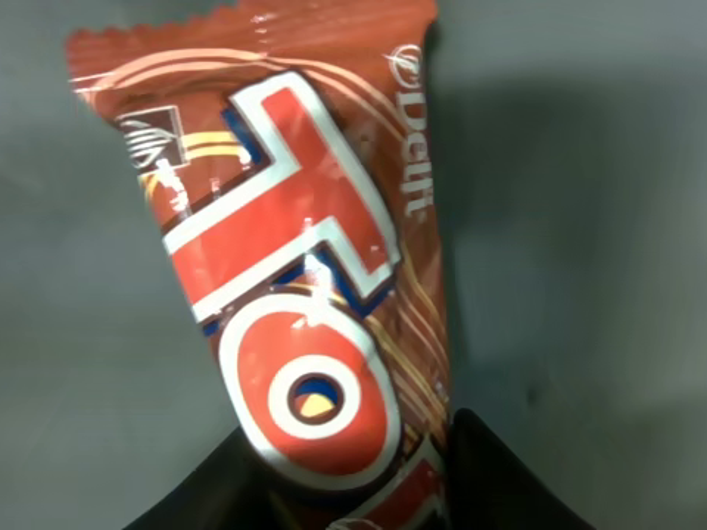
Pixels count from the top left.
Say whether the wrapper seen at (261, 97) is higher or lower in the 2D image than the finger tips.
Higher.
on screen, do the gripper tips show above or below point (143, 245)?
Below.
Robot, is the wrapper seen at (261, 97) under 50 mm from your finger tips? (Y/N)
N.
